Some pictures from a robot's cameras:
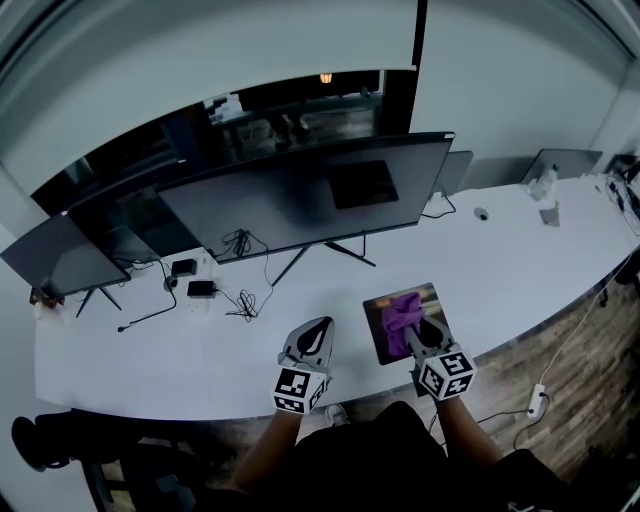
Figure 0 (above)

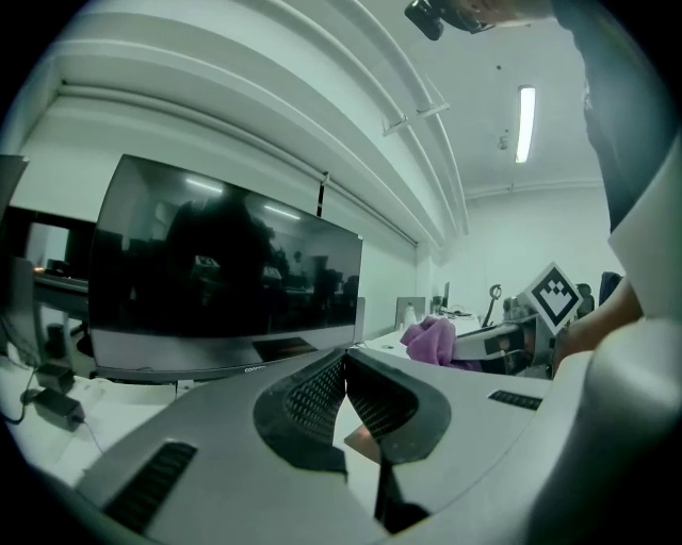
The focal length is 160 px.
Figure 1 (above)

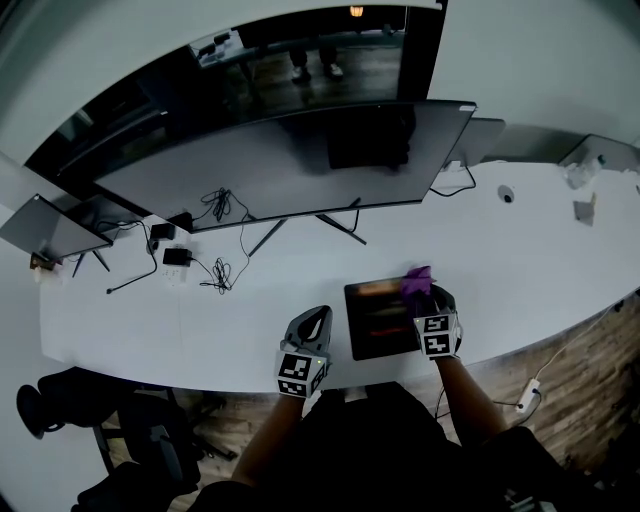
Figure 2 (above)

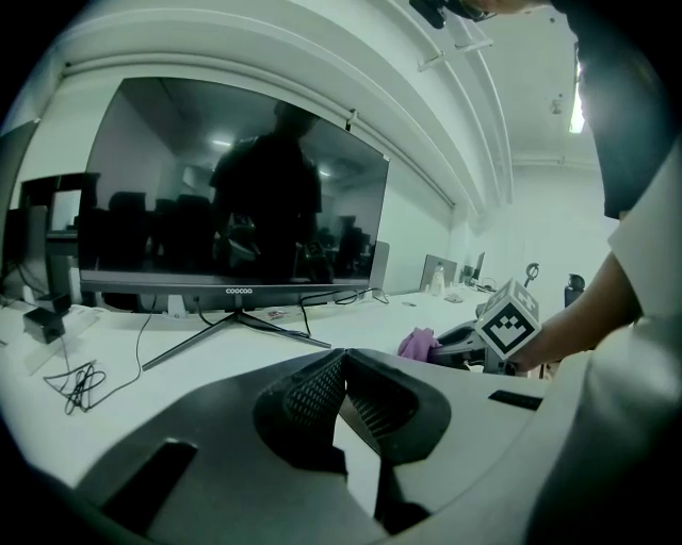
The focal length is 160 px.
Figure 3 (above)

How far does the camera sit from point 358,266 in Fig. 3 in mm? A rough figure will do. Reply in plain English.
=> Point 358,266 in Fig. 3 appears at a camera distance of 388 millimetres.
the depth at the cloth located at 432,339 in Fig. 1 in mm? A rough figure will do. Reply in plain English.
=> The cloth located at 432,339 in Fig. 1 has a depth from the camera of 170 millimetres.
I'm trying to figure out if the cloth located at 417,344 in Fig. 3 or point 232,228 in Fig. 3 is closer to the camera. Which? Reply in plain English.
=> Out of the cloth located at 417,344 in Fig. 3 and point 232,228 in Fig. 3, closest to the camera is point 232,228 in Fig. 3.
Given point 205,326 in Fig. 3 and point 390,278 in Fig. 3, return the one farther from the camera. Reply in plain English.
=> Of point 205,326 in Fig. 3 and point 390,278 in Fig. 3, the more distant from the viewpoint is point 390,278 in Fig. 3.
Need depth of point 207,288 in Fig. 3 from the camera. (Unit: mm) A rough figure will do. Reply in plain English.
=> The picture puts point 207,288 in Fig. 3 at a depth of 213 millimetres.
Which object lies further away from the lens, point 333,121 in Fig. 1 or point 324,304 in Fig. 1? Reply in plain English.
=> Between point 333,121 in Fig. 1 and point 324,304 in Fig. 1, the one lying at greater depth is point 333,121 in Fig. 1.
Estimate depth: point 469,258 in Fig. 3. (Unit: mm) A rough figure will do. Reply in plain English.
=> The distance between the lens and point 469,258 in Fig. 3 is 1982 millimetres.
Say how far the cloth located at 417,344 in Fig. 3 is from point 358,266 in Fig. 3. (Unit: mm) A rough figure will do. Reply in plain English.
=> A string stretched from the cloth located at 417,344 in Fig. 3 to point 358,266 in Fig. 3 would measure 214 millimetres.
